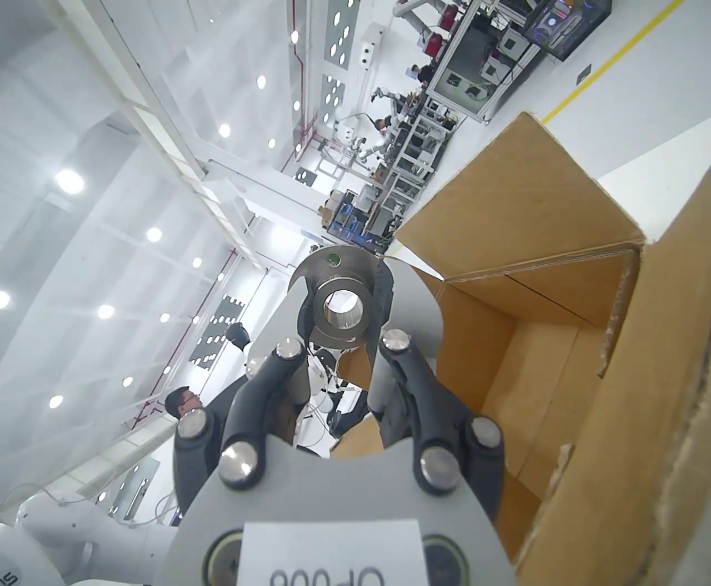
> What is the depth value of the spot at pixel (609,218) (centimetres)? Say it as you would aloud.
seventeen centimetres
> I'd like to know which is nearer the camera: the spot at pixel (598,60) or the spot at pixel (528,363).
the spot at pixel (528,363)
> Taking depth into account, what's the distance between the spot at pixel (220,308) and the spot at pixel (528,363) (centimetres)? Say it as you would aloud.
eight hundred ninety centimetres
